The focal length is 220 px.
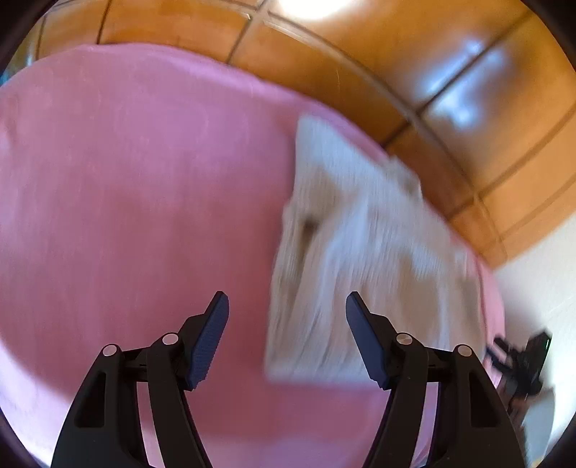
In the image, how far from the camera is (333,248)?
18.4 centimetres

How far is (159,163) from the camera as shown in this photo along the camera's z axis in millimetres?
151

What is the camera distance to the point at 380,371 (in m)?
0.065

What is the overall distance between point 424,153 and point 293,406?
1.905 ft

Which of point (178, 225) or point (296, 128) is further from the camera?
point (296, 128)

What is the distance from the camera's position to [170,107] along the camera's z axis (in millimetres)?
185

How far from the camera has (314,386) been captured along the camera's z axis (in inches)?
5.05

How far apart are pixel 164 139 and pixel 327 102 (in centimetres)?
36.0

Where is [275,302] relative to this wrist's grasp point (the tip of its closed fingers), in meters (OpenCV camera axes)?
(-0.009, 0.008, 0.017)

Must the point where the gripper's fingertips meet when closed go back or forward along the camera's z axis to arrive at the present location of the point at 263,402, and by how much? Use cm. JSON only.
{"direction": "back", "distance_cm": 2.3}

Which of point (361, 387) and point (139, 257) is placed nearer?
point (139, 257)

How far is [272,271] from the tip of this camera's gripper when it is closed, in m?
0.034

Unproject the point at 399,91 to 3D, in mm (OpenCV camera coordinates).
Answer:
(230, -311, 343)

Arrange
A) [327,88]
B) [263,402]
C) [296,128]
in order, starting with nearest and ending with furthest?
[263,402], [296,128], [327,88]

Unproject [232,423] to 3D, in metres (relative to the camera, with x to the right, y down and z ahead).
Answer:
(-0.032, 0.106, 0.092)

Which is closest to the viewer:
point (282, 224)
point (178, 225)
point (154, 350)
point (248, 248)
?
point (154, 350)

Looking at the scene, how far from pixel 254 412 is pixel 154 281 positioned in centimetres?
9.9

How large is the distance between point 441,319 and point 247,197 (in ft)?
0.981

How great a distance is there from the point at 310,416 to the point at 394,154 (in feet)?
1.790

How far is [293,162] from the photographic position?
0.801 ft

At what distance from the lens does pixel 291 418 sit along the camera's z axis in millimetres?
108

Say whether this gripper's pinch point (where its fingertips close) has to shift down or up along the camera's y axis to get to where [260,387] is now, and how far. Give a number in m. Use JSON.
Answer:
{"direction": "down", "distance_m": 0.055}

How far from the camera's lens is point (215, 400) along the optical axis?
0.313 feet

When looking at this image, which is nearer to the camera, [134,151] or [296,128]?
[134,151]

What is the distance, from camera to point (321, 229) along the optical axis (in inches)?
7.58

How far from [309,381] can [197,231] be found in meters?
0.128

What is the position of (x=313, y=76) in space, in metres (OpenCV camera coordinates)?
(0.049, -0.325, 0.351)
